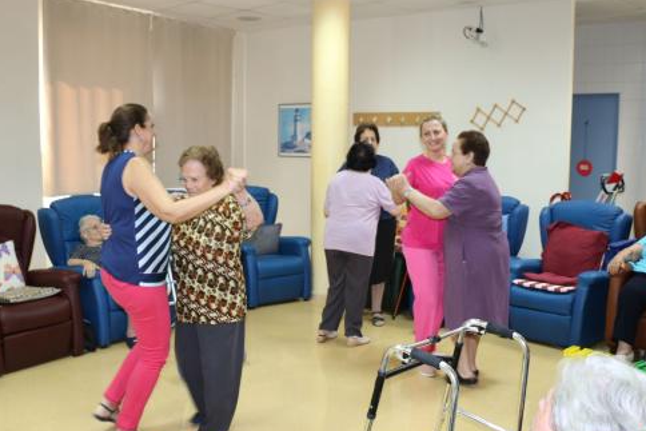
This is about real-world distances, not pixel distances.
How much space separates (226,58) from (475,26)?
286cm

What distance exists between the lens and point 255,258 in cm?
573

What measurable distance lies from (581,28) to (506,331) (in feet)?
18.4

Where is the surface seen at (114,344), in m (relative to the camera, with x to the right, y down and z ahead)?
(-1.48, 0.92, 4.73)

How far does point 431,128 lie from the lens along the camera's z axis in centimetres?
402

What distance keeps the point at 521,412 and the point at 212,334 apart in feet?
4.38

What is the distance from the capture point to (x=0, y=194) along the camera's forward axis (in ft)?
17.8

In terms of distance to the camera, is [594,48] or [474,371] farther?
[594,48]

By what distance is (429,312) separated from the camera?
161 inches

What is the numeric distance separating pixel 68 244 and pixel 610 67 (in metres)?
5.48

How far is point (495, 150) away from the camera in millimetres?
6358

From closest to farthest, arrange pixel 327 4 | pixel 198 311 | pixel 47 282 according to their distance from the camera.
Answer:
pixel 198 311 < pixel 47 282 < pixel 327 4

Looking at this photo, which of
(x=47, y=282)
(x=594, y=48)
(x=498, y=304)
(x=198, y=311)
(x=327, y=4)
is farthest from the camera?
(x=594, y=48)

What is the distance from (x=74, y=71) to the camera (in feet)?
20.0

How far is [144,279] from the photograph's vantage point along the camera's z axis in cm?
287

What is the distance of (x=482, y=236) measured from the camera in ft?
12.2

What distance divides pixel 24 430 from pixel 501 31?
5.06 m

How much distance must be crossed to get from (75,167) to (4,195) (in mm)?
843

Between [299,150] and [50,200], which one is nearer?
[50,200]

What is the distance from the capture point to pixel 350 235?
179 inches

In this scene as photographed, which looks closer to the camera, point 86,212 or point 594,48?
point 86,212

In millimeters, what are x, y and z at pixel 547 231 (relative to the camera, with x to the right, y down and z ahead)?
(1771, 126, 5336)

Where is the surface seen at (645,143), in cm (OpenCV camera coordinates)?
(318, -71, 671)
